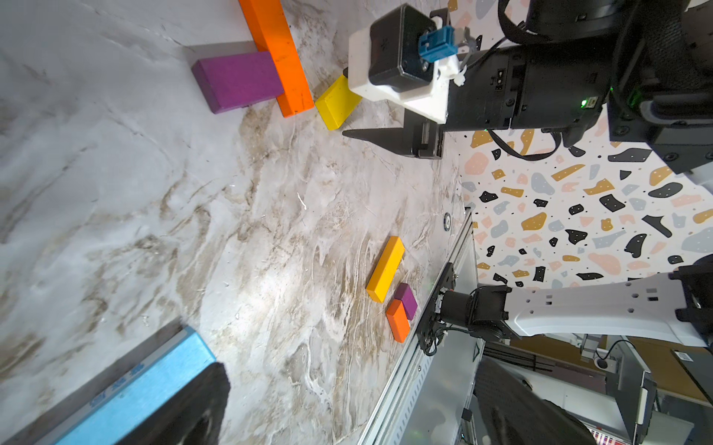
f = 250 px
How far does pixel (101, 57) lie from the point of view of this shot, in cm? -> approx. 13.5 centimeters
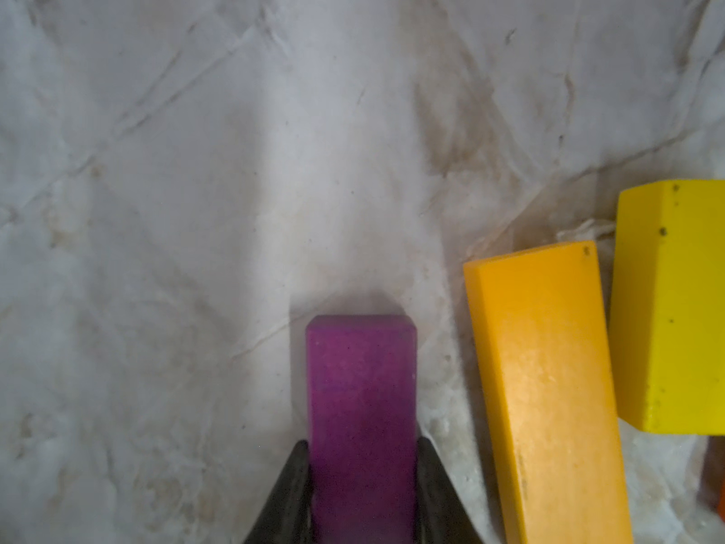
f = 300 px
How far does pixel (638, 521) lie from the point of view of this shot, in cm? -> approx. 9.3 centimeters
